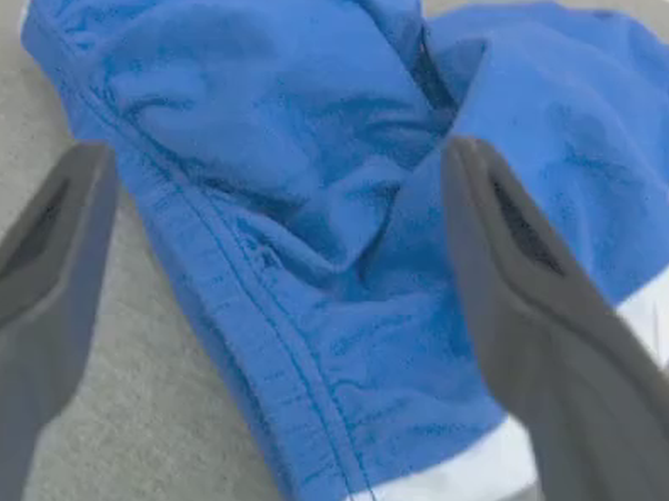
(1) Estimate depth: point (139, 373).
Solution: Point (139, 373) sits about 23.2 cm away.
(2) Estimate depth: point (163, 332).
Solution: Point (163, 332) sits about 24.1 cm away.
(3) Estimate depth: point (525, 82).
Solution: Point (525, 82) sits about 25.1 cm away.
